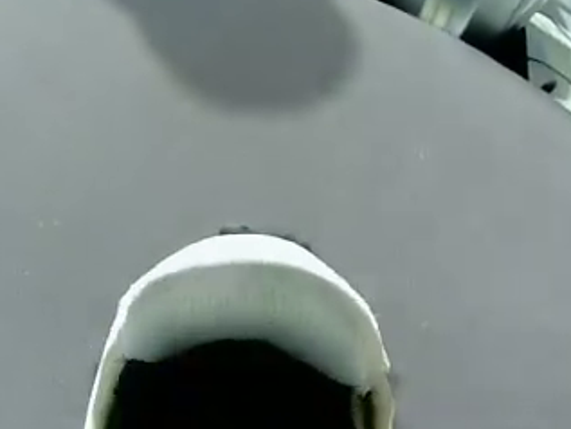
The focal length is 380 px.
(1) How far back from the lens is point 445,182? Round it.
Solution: Maybe 0.20 meters.
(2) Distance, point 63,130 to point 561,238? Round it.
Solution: ~0.32 meters
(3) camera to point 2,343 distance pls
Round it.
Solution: It's about 0.14 meters away.
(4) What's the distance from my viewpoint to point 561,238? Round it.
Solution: About 0.20 meters.
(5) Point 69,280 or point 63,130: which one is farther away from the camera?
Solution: Point 63,130 is farther.
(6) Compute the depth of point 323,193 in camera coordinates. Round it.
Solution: Close to 0.19 meters.
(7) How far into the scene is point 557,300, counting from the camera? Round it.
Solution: 0.19 meters, roughly.
